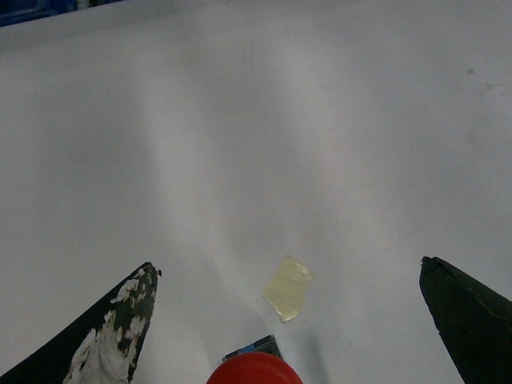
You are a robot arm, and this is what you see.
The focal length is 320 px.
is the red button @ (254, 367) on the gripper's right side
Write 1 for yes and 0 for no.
0
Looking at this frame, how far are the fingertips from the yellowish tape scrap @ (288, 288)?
It measures 9.7 cm.
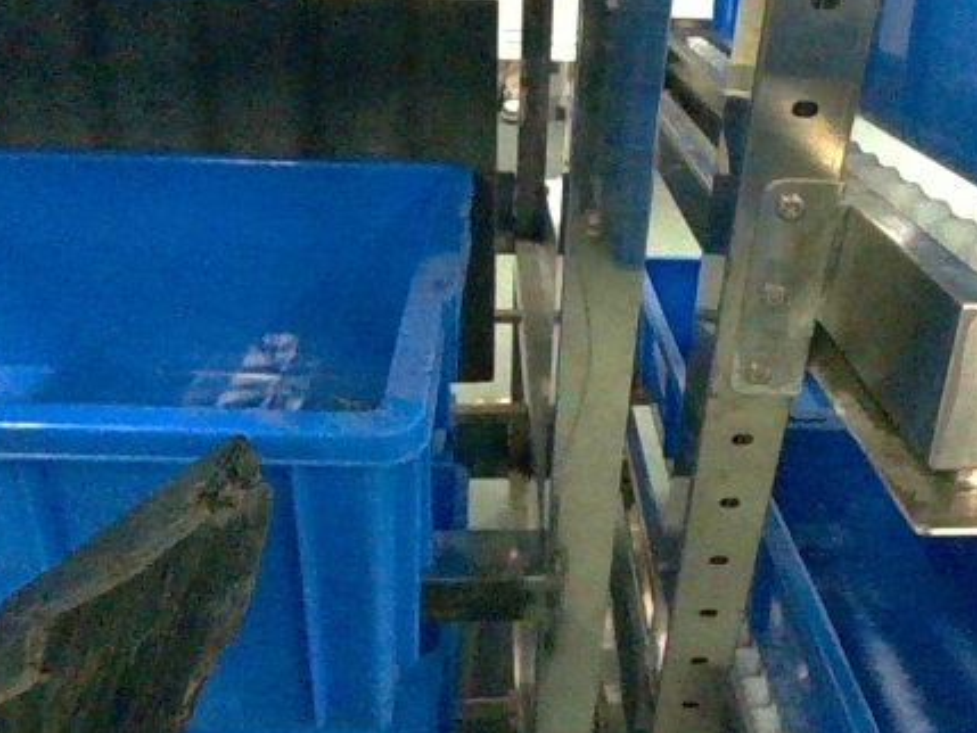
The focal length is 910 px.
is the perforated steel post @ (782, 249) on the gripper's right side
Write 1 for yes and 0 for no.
1
